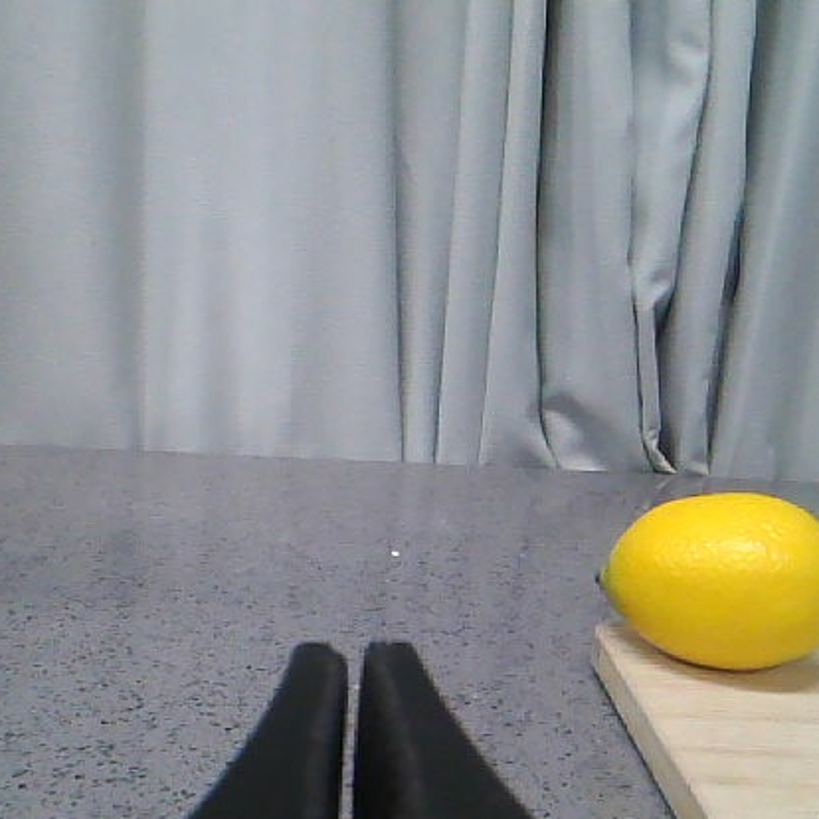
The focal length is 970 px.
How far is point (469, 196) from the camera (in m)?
0.680
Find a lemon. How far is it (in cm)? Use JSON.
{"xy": [732, 580], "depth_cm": 35.0}
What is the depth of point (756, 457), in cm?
74.6
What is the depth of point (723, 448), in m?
0.739
